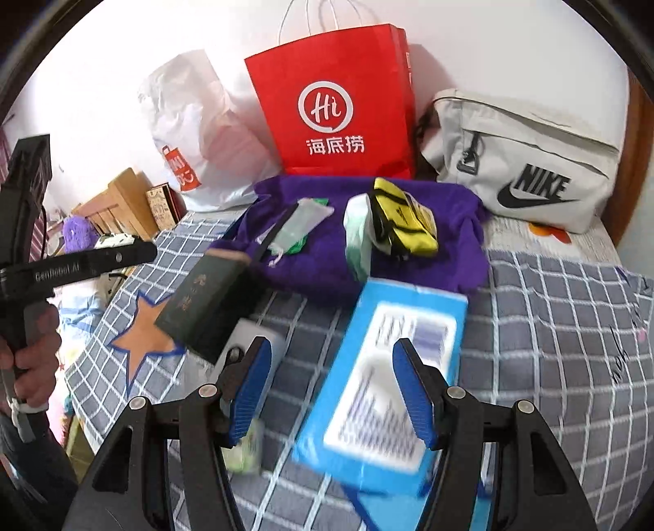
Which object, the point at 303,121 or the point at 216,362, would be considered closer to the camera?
the point at 216,362

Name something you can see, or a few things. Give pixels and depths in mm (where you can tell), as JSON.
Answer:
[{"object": "clear drawstring pouch", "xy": [303, 225]}, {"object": "red paper bag", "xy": [339, 106], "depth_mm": 301}, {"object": "purple towel", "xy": [450, 253], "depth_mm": 277}, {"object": "dark green box", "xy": [204, 302], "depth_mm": 233}, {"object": "blue packet", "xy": [388, 384], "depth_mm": 155}, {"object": "grey Nike bag", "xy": [527, 163], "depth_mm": 238}]

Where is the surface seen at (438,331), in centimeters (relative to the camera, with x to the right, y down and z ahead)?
(7.8, 3.9, 17.1)

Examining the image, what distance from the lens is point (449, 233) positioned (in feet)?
0.979

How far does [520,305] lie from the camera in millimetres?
216

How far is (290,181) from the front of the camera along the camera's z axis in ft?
1.392

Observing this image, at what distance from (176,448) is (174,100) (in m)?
0.489

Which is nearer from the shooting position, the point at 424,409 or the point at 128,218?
the point at 424,409

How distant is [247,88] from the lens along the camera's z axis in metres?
0.404

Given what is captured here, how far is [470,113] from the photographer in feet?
0.821

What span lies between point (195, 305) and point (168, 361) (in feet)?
0.377

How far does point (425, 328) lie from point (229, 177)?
1.322ft

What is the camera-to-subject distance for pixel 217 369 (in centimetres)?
21.6

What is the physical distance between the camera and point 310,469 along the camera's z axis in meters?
0.169

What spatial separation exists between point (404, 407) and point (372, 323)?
0.069 m

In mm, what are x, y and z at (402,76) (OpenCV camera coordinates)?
(95, -274, 251)

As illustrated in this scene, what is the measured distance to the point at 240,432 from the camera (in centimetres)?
7.0

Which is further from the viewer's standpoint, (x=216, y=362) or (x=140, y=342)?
(x=140, y=342)
